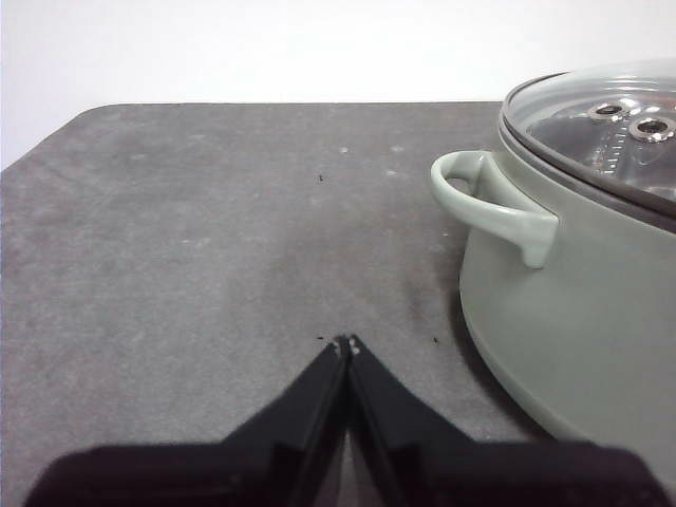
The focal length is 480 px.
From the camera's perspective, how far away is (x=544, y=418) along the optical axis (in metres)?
0.223

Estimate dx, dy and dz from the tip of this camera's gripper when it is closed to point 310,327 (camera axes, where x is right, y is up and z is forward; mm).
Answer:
(-23, -21, 176)

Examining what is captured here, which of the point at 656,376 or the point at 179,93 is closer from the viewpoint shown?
the point at 656,376

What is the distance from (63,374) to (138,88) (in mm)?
542

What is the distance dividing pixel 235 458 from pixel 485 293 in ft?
0.683

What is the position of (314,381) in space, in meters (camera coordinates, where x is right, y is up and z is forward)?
(-0.007, -0.027, 0.101)

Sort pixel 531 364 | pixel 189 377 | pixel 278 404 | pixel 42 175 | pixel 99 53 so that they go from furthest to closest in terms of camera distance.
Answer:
pixel 99 53
pixel 42 175
pixel 189 377
pixel 531 364
pixel 278 404

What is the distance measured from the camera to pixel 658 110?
0.294 meters

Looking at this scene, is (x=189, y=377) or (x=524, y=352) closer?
(x=524, y=352)

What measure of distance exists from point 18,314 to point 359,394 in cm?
31.0

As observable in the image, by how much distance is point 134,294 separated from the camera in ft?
1.100

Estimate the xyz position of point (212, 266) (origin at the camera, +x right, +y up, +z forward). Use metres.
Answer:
(-0.101, -0.009, 0.364)

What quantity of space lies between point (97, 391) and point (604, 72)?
1.154ft

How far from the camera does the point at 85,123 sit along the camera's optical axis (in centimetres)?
64.2

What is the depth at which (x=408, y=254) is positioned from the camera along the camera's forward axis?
0.383 m

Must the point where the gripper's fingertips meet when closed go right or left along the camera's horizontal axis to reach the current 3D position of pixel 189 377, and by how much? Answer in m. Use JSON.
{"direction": "left", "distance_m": 0.089}

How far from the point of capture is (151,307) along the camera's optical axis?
0.324 meters

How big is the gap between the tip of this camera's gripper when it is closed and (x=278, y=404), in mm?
43

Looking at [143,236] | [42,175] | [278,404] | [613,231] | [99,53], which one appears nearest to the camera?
[278,404]

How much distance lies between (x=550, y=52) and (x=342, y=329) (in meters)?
0.609

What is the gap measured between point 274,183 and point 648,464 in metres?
0.388

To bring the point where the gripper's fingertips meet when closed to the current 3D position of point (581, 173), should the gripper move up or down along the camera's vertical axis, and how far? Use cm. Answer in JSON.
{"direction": "up", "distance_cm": 5.7}

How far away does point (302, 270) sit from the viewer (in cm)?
36.2

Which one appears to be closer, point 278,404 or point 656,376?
point 278,404

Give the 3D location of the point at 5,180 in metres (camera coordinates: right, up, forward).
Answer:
(-0.345, 0.075, 0.487)

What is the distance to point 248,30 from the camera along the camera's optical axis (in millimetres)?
666

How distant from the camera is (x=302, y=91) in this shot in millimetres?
714
